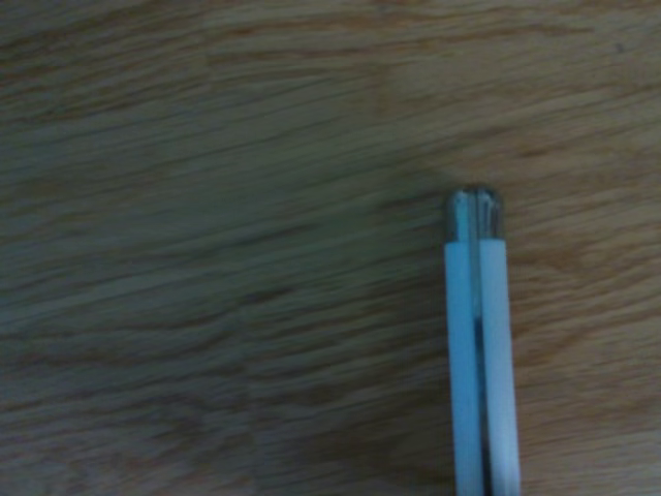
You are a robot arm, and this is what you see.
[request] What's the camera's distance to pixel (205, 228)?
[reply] 0.152 m
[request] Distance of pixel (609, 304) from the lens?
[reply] 0.147 m
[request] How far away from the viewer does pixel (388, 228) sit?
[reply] 0.151 m
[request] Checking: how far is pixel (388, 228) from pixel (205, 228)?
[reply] 0.045 m
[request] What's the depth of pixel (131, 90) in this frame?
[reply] 0.156 m
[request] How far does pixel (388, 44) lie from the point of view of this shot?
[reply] 0.155 m
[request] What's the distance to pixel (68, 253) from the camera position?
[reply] 0.153 m
